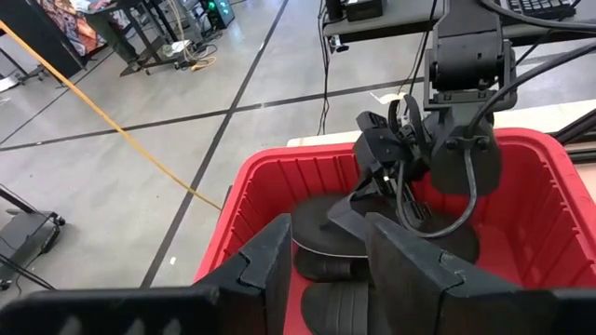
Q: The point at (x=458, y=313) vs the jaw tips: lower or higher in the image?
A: lower
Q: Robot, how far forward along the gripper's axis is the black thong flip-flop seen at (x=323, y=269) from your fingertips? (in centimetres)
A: 31.1
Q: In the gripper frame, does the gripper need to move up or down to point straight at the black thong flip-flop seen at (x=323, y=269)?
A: down
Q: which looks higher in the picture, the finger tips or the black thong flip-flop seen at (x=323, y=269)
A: the finger tips
